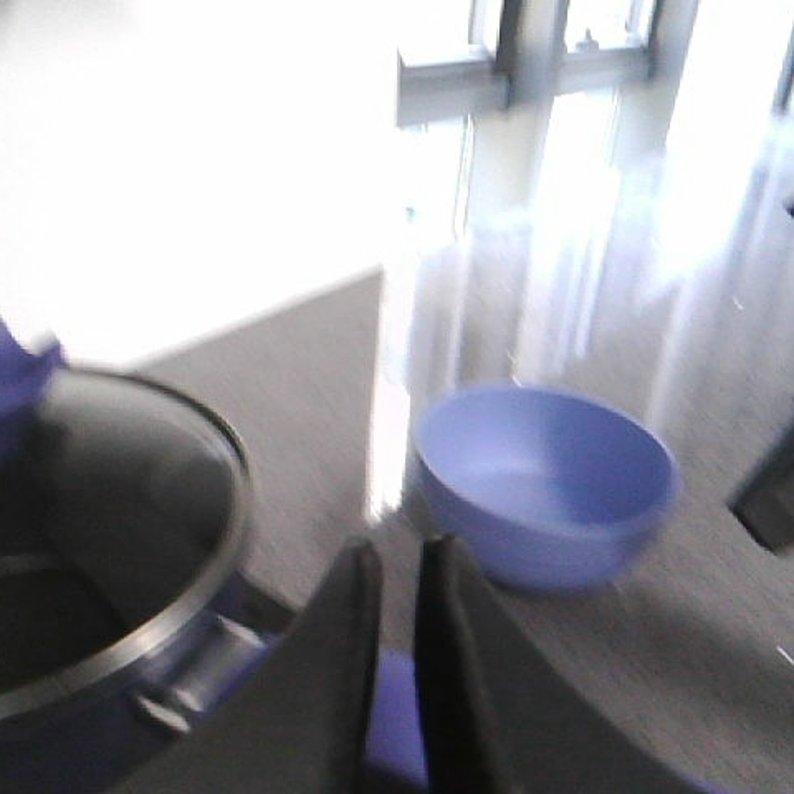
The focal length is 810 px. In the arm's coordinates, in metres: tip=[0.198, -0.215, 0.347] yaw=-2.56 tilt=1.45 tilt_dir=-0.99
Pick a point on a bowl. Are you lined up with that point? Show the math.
Bowl: pixel (554, 483)
Where the gripper would land if lowered straight down: (382, 758)
Error right in the image ~ 0.116 m
Error up in the image ~ 0.332 m
Image right, in the arm's axes = (cos(yaw), sin(yaw)) = (cos(-2.56), sin(-2.56)) = (-0.836, -0.549)
Image up, in the arm's axes = (-sin(yaw), cos(yaw)) = (0.549, -0.836)
Move = error right * image right + error up * image up = 0.116 * (-0.836, -0.549) + 0.332 * (0.549, -0.836) = (0.085, -0.341) m
Target = tip + move = (0.198, -0.215) + (0.085, -0.341) = (0.283, -0.556) m
Distance to move = sqrt(0.085**2 + (-0.341)**2) = 0.351 m
Lined up (within 0.02 m)? 0.351 >= 0.02, so no
